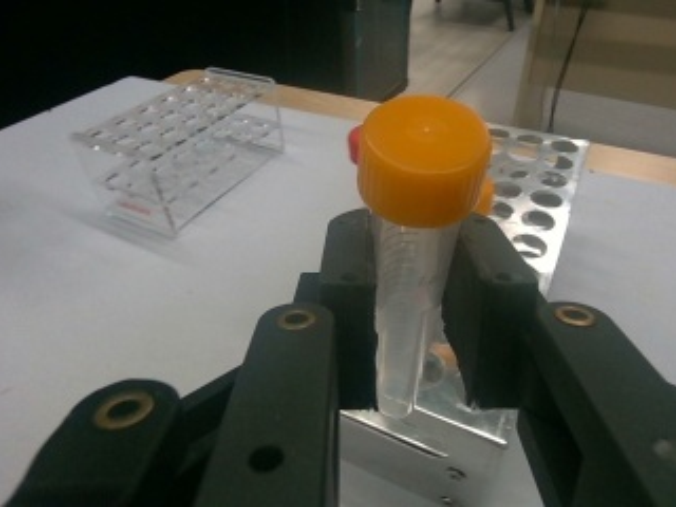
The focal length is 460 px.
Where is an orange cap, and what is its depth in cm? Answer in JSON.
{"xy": [423, 153], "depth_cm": 6.5}
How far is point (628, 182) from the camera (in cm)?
41.6
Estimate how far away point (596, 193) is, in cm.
40.3
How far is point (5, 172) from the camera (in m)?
0.440
